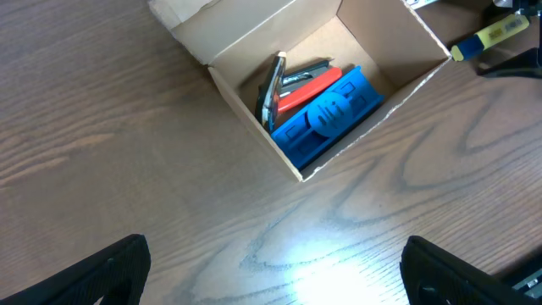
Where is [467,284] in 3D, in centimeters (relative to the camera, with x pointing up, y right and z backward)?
(-3.1, 4.6, -6.4)

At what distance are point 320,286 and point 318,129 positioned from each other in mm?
190

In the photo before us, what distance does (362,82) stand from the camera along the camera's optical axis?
341 mm

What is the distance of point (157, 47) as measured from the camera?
1.154ft

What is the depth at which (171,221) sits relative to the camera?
1.089ft

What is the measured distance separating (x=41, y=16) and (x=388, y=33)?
0.43 metres

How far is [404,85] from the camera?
1.113 ft

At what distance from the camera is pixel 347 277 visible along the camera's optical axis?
1.097 ft

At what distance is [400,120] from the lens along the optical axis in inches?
14.01

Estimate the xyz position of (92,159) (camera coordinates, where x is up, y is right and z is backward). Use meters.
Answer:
(-0.008, -0.221, -0.335)

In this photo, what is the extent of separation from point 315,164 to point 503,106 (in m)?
0.29

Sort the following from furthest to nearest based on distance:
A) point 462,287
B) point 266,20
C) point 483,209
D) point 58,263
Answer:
point 483,209 → point 58,263 → point 266,20 → point 462,287

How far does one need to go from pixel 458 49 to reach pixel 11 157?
576mm

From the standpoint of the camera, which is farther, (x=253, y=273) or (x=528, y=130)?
(x=528, y=130)

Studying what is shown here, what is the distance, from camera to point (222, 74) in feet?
0.94

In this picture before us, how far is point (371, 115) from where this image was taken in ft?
1.06

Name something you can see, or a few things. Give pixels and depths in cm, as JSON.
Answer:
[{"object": "blue block", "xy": [329, 114], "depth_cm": 32.2}]

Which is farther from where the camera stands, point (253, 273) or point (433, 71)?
point (253, 273)
